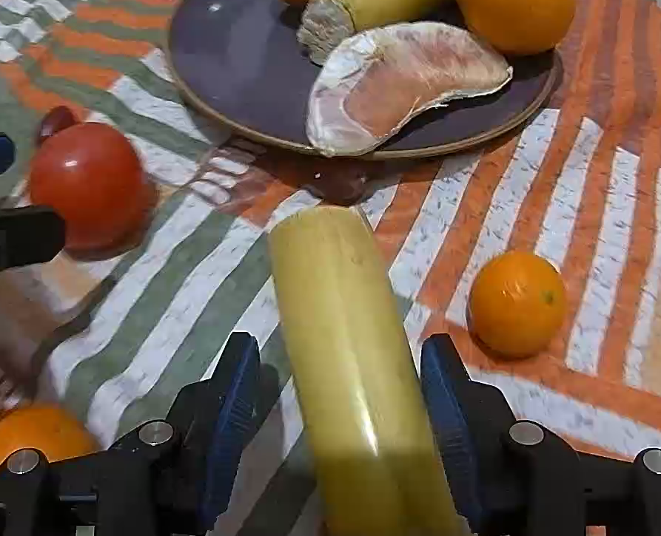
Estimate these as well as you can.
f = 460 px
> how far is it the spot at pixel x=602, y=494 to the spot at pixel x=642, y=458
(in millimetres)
11
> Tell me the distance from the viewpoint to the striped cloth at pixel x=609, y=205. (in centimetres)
16.2
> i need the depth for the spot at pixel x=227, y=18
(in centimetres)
21.2
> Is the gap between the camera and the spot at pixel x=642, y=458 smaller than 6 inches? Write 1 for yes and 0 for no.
1
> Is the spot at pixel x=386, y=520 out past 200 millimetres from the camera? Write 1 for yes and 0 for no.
0
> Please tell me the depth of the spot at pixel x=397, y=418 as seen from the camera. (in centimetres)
10.2
